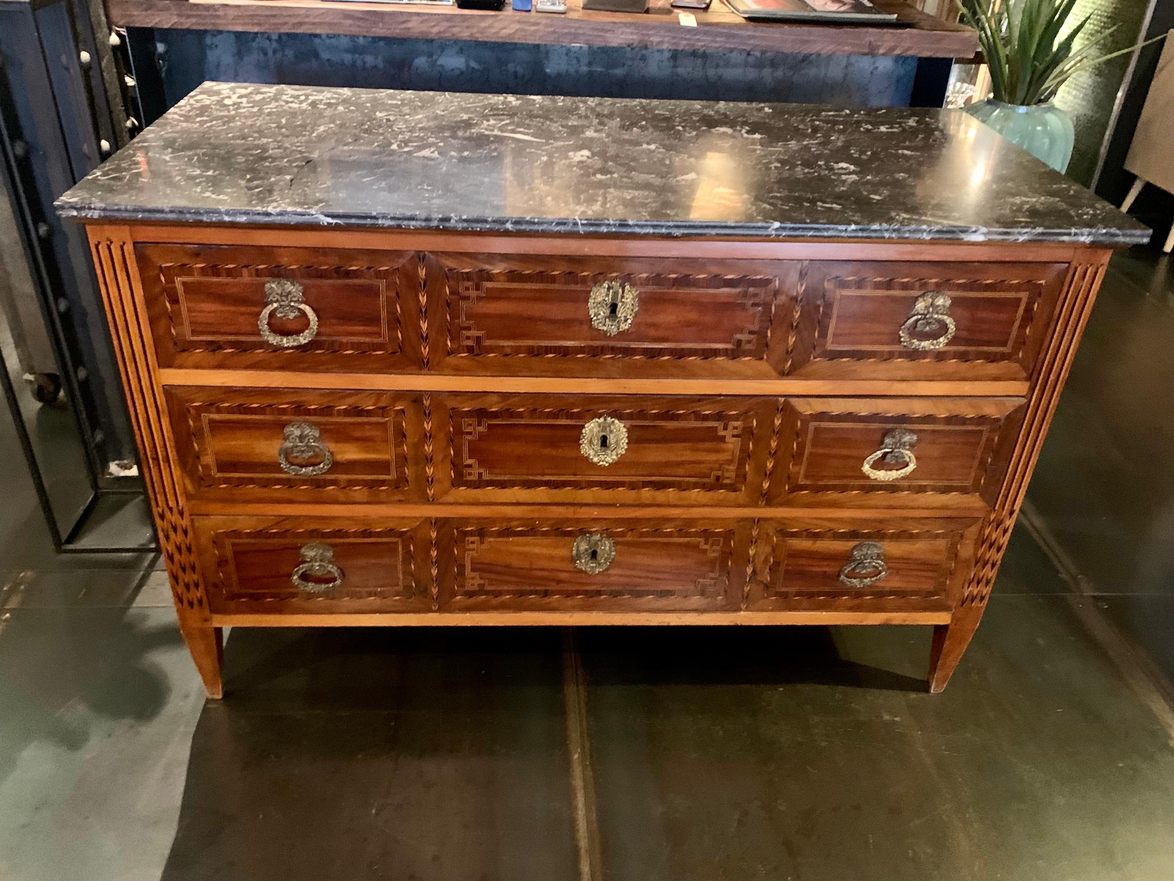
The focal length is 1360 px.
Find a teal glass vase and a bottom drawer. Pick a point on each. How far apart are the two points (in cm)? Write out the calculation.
Teal glass vase: at (1030, 128), depth ≈ 230.5 cm
Bottom drawer: at (577, 564), depth ≈ 182.8 cm
Gap in the image plane ≈ 103.4 cm
Depth gap = 230.5 − 182.8 = 47.7 cm
Distance = √(gap in the image plane² + depth gap²) = √(103.4² + 47.7²) = 113.9 cm
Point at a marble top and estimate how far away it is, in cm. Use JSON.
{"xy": [582, 173], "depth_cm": 168.4}
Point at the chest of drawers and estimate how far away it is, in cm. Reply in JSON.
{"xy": [580, 415], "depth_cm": 170.3}
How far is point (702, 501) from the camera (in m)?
1.782
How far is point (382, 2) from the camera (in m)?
1.997
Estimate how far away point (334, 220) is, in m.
1.538
